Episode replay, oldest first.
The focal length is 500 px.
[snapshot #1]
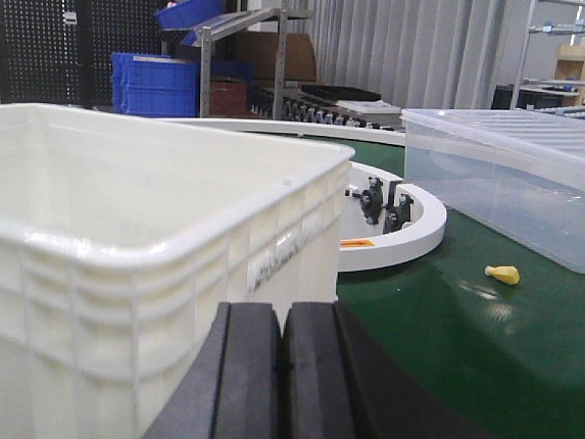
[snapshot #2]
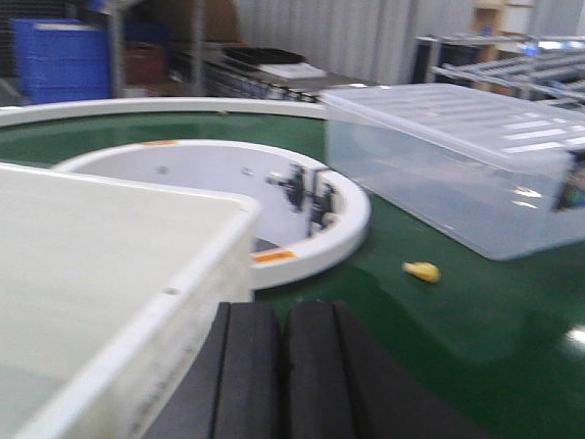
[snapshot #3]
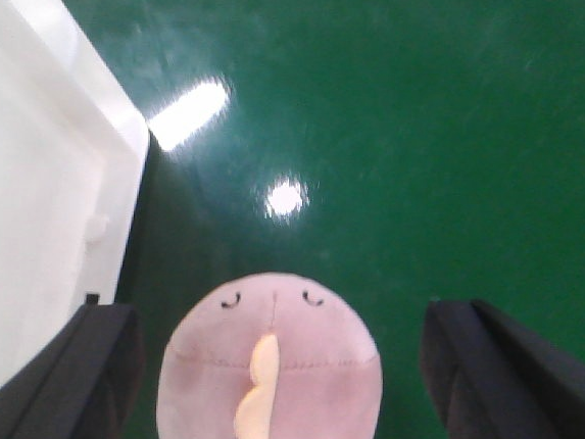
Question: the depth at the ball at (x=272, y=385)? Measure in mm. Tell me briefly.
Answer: Approximately 153 millimeters.

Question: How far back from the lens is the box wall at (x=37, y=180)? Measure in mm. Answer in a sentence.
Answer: It's about 206 millimeters away.

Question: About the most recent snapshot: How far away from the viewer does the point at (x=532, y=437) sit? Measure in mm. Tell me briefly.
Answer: Around 78 millimeters.

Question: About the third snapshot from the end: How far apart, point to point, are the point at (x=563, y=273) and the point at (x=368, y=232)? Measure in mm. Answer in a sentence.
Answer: They're about 475 millimeters apart.

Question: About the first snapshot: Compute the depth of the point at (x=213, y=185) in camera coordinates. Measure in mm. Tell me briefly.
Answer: Looks like 498 millimeters.

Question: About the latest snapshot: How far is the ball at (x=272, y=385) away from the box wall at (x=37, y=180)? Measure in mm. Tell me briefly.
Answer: Around 130 millimeters.

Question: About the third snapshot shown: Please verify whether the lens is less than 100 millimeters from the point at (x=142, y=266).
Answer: No

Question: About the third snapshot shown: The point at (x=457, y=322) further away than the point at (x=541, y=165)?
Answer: No

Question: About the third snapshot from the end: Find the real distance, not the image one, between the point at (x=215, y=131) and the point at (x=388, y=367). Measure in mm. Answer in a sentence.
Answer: They're about 416 millimeters apart.

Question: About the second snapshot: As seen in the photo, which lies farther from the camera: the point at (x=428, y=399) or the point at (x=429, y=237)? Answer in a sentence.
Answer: The point at (x=429, y=237) is deeper.

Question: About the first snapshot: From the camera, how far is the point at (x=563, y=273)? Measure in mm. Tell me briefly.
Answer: Somewhere near 783 millimeters.

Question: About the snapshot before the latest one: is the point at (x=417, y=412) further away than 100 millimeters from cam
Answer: No

